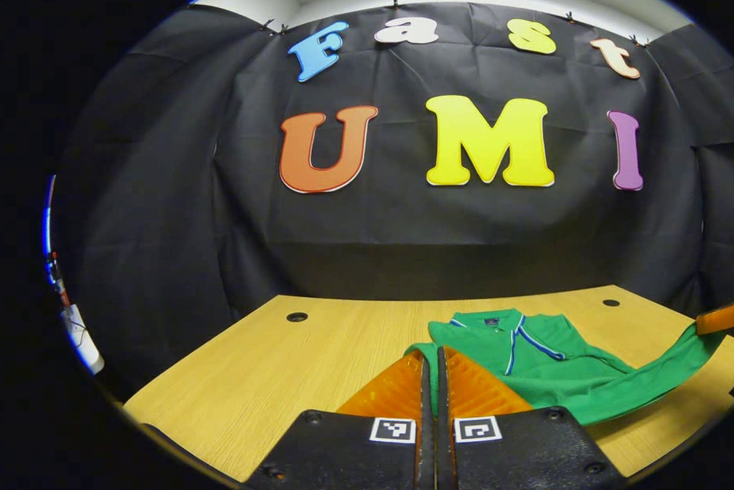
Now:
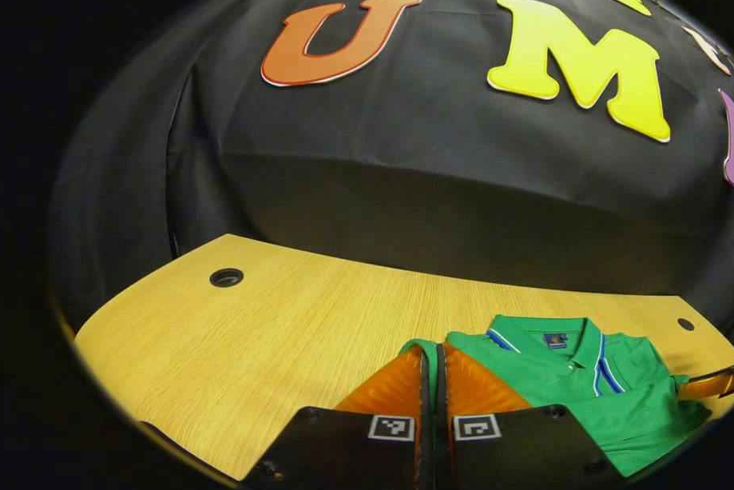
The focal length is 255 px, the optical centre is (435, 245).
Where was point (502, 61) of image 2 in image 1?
[434, 163]
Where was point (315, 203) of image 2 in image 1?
[342, 268]
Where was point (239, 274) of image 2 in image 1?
[303, 315]
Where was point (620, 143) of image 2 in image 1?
[514, 198]
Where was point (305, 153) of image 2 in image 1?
[330, 239]
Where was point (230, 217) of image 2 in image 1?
[277, 284]
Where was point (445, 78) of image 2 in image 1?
[402, 184]
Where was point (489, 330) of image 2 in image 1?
[452, 320]
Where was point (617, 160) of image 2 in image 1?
[514, 210]
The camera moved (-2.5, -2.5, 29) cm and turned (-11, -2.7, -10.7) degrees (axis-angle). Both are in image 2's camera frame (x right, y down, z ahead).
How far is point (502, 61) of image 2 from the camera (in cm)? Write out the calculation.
In image 1: (434, 163)
Lens distortion: too large to triangulate
Depth by eye ≈ 28.6 cm
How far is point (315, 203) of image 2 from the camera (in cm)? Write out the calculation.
In image 1: (342, 268)
Lens distortion: too large to triangulate
Depth by eye ≈ 37.5 cm
